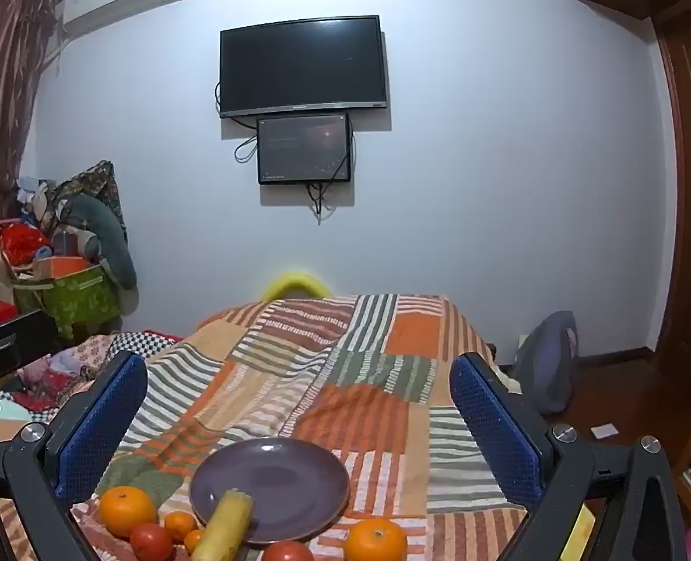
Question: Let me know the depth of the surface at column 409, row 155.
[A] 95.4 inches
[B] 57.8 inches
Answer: [B] 57.8 inches

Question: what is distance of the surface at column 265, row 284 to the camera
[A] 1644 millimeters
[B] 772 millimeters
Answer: [A] 1644 millimeters

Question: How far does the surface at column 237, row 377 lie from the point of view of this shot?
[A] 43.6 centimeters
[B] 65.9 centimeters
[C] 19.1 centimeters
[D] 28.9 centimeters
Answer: [B] 65.9 centimeters

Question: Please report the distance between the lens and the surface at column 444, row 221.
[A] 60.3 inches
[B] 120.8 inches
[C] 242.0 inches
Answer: [A] 60.3 inches

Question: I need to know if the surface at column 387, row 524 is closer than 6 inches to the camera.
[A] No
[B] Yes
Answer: [A] No

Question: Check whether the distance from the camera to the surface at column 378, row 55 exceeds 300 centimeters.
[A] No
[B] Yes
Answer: [A] No

